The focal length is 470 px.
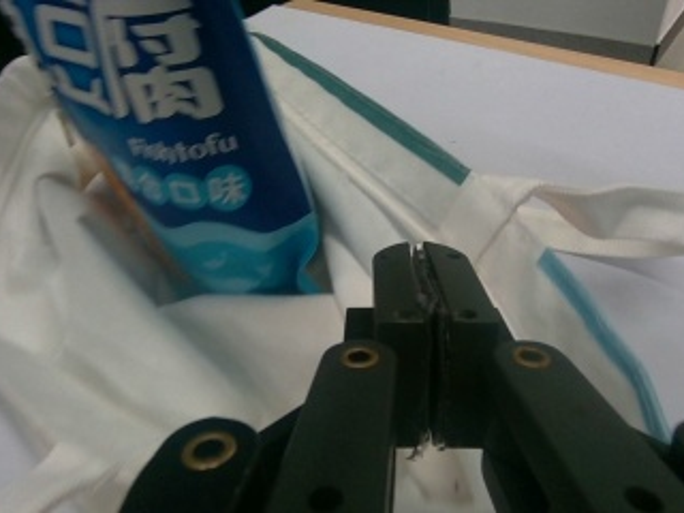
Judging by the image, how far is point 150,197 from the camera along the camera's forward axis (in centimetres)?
17.6

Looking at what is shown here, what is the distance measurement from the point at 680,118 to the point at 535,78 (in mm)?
109

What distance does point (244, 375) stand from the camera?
196mm

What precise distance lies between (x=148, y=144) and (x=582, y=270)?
0.202m

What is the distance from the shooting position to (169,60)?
0.133 meters

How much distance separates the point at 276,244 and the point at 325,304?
0.036m

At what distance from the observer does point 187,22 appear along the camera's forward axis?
126 mm

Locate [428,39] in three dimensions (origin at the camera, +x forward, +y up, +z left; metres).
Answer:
(0.432, 0.205, -0.082)

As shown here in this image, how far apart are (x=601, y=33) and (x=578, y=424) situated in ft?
5.839

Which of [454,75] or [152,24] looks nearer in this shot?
[152,24]

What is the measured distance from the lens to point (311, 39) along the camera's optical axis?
47.4 centimetres

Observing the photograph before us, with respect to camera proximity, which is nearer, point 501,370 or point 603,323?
point 501,370

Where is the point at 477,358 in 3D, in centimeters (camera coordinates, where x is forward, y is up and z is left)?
(7.8, -1.7, -2.3)

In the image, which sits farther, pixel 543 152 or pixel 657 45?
pixel 657 45

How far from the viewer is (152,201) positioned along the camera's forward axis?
0.177 metres

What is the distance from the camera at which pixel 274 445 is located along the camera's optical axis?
0.202 ft

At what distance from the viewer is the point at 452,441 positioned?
0.265 ft

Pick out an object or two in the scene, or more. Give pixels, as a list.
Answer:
- teal-edged handle (610, 219)
